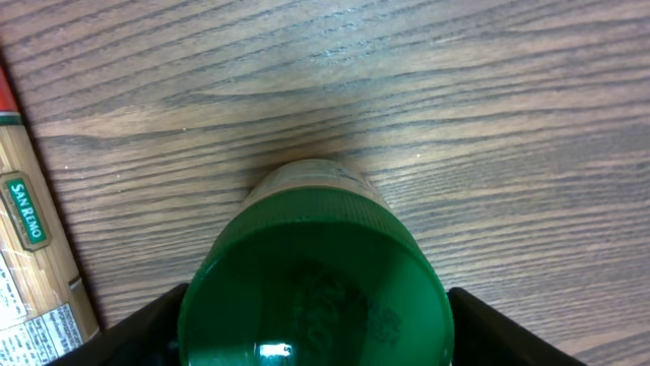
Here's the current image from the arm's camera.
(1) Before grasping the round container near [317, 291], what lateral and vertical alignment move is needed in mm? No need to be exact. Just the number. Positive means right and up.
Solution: -1, 21
